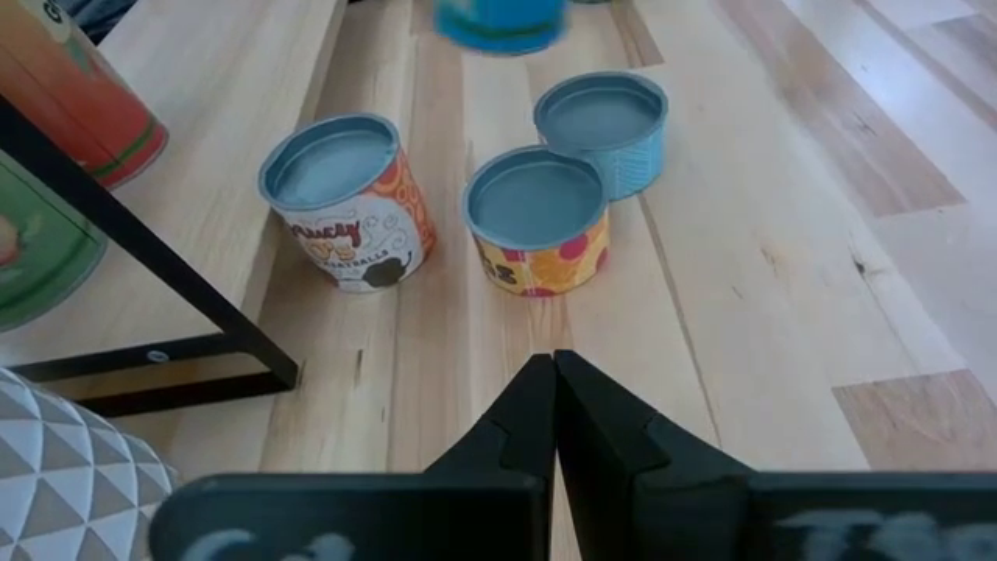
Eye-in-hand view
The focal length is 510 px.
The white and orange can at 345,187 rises 59 mm from the tabletop.
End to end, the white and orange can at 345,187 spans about 84 mm.
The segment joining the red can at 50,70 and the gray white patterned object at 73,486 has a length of 188 mm.
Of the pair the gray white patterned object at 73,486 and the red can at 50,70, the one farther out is the red can.
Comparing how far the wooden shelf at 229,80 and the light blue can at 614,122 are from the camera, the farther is the wooden shelf.
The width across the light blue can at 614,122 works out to 68 mm.
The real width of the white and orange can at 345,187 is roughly 58 mm.
